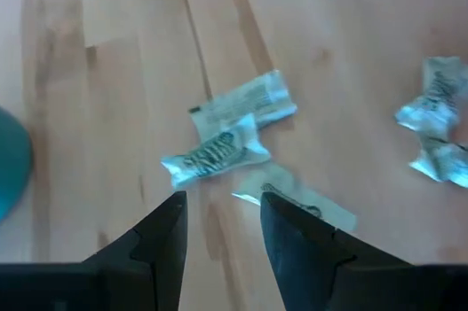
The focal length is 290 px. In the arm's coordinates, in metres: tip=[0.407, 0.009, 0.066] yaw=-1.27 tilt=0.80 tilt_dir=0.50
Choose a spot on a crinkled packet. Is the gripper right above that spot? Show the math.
Crinkled packet: at (233, 150)
Where the gripper would land: (237, 230)
Error right in the picture ~ 0.001 m
Error up in the picture ~ 0.044 m
Picture right, in the arm's axes = (cos(yaw), sin(yaw)) = (cos(-1.27), sin(-1.27)) = (0.296, -0.955)
Picture up, in the arm's axes = (-sin(yaw), cos(yaw)) = (0.955, 0.296)
Move = error right * picture right + error up * picture up = 0.001 * (0.296, -0.955) + 0.044 * (0.955, 0.296) = (0.042, 0.012) m
New position = tip + move = (0.407, 0.009) + (0.042, 0.012) = (0.449, 0.021) m
Distance to move = sqrt(0.042**2 + 0.012**2) = 0.044 m
Lined up (within 0.02 m)? 0.044 >= 0.02, so no
